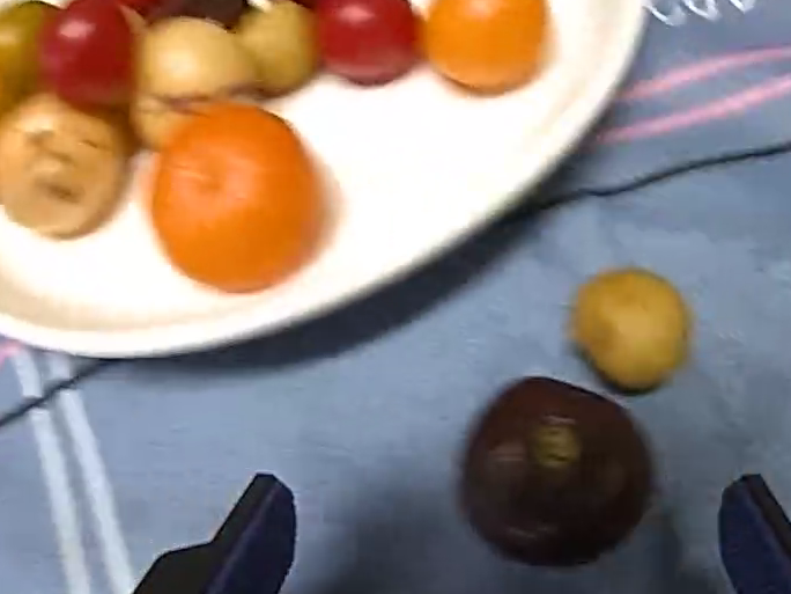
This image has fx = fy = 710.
Is the dark fruit at pixel (556, 470) broader than 20 mm? Answer yes or no.
Answer: yes
Which way in the image, up or down, should the robot move the yellow fruit at pixel (631, 328) to put it at the dark fruit at pixel (556, 470)?
Answer: down
Say right or left: which way should the dark fruit at pixel (556, 470) move to be centred horizontally in this photo?
Answer: left
which way should the yellow fruit at pixel (631, 328) move sideways to be horizontally centered in the image? one word please.
Answer: left
